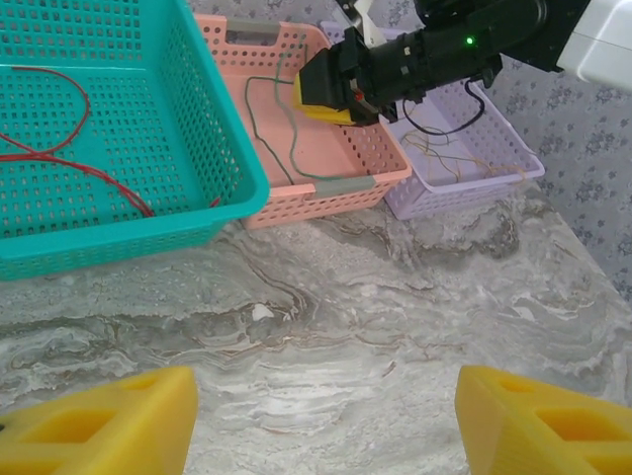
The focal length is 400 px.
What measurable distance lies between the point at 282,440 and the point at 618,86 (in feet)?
1.240

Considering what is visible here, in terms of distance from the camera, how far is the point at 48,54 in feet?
1.541

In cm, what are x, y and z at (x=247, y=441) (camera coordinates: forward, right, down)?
(33.6, -5.9, 17.3)

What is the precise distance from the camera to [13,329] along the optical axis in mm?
323

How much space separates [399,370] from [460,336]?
0.101m

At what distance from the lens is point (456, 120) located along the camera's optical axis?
709 mm

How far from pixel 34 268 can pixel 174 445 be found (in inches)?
12.48

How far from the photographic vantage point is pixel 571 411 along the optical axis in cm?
7.0

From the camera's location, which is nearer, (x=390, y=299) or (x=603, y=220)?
(x=390, y=299)

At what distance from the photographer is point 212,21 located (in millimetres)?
514

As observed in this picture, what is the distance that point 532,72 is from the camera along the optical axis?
2.540 ft

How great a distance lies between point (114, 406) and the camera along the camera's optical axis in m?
0.071

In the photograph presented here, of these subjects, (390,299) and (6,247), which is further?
(390,299)

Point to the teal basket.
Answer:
[209,116]

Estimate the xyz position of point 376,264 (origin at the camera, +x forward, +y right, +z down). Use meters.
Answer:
(0.491, 0.075, 0.034)

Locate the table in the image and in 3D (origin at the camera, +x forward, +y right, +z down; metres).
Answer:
(346,299), at (0.448, 0.034, 0.070)

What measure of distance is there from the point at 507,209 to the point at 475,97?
0.635 feet

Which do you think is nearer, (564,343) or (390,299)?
(390,299)

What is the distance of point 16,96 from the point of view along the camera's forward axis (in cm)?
44.1
